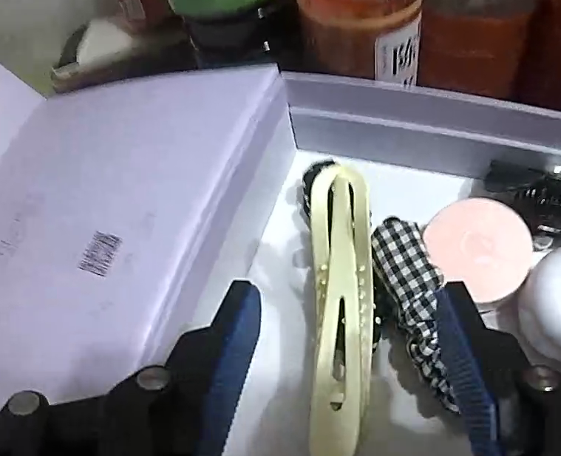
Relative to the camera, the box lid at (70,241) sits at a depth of 0.198 m.
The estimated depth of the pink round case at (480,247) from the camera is 0.180 m.
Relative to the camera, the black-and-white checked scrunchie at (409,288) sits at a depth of 0.169 m.
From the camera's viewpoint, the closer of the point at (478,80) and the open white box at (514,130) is the open white box at (514,130).
